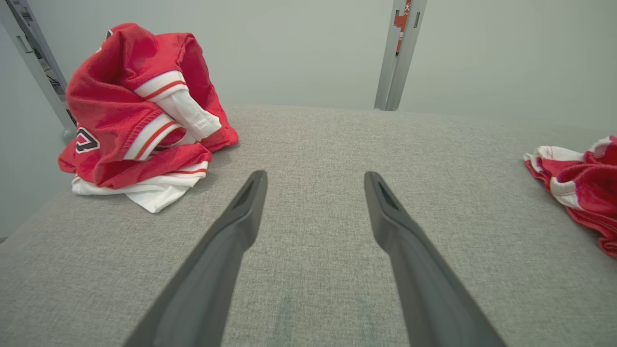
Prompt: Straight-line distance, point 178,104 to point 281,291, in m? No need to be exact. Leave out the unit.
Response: 0.18

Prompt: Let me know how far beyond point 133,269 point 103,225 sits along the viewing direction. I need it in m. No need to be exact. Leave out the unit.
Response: 0.03

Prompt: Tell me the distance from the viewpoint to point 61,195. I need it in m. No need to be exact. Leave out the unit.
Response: 0.24

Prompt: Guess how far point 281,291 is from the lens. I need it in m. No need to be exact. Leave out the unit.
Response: 0.16

